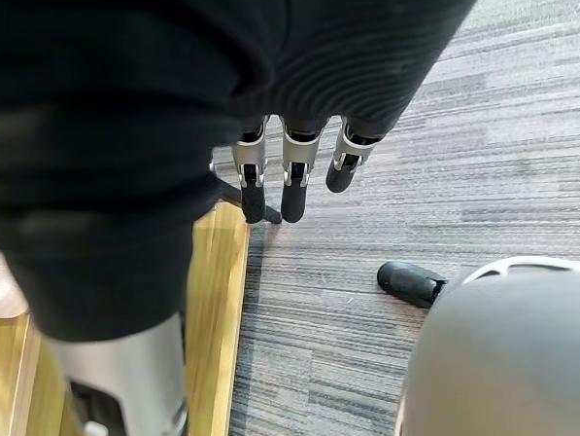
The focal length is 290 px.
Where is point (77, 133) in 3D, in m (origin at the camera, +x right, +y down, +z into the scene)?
(-0.029, -0.011, 0.039)

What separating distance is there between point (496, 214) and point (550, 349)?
45.4 centimetres

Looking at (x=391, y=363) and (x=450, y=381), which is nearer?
(x=450, y=381)

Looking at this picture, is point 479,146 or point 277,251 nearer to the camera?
point 479,146

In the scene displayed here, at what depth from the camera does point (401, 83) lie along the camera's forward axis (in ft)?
0.243

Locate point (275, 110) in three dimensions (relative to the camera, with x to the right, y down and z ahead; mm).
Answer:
(-4, -28, 77)

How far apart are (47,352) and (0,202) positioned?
0.340m

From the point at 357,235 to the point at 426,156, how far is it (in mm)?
193

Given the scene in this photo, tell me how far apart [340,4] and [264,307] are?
2.098 ft

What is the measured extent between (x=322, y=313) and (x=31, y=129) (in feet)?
1.949

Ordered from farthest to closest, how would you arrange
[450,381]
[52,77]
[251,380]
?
[251,380]
[450,381]
[52,77]

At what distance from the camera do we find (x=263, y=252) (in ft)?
2.208

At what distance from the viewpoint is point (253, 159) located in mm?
134

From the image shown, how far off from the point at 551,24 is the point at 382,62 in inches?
27.21

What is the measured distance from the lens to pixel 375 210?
0.585 metres

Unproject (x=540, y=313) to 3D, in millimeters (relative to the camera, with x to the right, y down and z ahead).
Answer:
(105, 40, 125)

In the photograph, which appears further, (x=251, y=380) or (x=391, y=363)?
(x=251, y=380)

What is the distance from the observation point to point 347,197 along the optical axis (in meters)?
0.614

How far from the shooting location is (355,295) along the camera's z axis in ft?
1.863

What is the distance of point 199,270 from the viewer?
0.606m

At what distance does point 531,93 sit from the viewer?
514 millimetres

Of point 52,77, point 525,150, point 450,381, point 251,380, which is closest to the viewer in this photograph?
point 52,77

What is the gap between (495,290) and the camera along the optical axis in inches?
5.57
